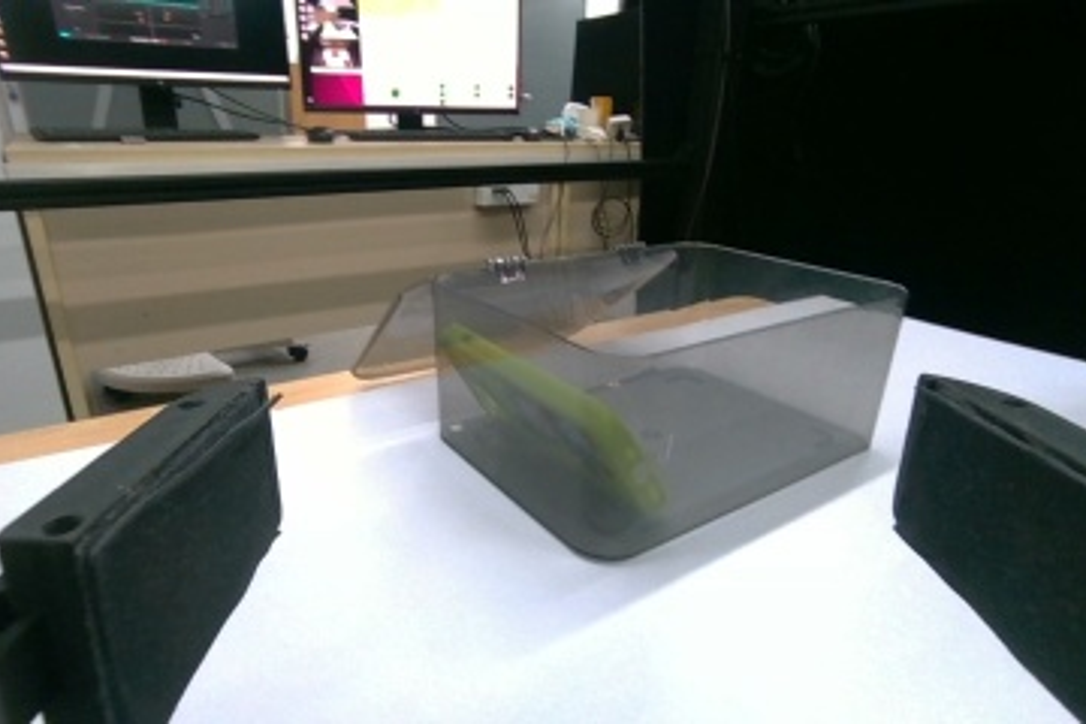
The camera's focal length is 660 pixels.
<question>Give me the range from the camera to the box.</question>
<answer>30.2 cm.</answer>
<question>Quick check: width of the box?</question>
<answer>25.7 cm.</answer>
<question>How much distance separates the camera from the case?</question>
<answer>28.6 cm.</answer>
